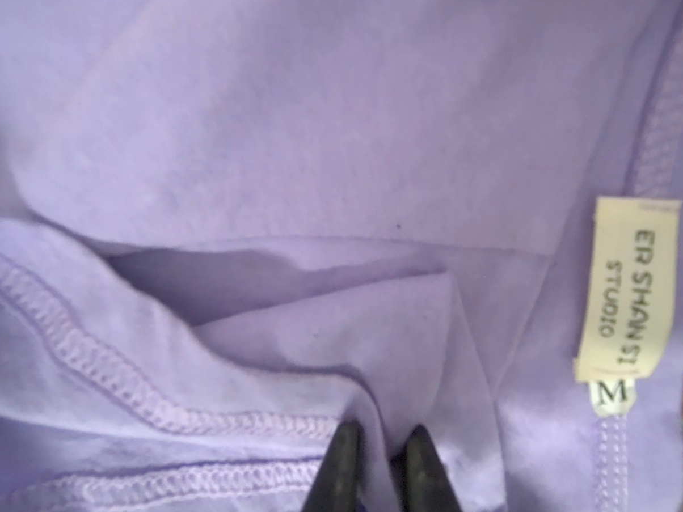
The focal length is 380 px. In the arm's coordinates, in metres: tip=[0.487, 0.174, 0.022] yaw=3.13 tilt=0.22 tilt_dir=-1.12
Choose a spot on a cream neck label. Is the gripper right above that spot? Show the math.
Cream neck label: pixel (626, 292)
Going straight down, the gripper lands at: (372, 440)
Gap right in the image ≈ 0.054 m
Gap up in the image ≈ 0.039 m
Image right, in the arm's axes = (cos(yaw), sin(yaw)) = (cos(3.13), sin(3.13)) = (-1.000, 0.012)
Image up, in the arm's axes = (-sin(yaw), cos(yaw)) = (-0.012, -1.000)
Move = gap right × image right + gap up × image up = 0.054 × (-1.000, 0.012) + 0.039 × (-0.012, -1.000) = (-0.054, -0.038) m
Target = tip + move = (0.487, 0.174) + (-0.054, -0.038) = (0.433, 0.136) m
Length of the move = √((-0.054)² + (-0.038)²) = 0.066 m
Lined up (within 0.02 m)? 0.066 ≥ 0.02, so no
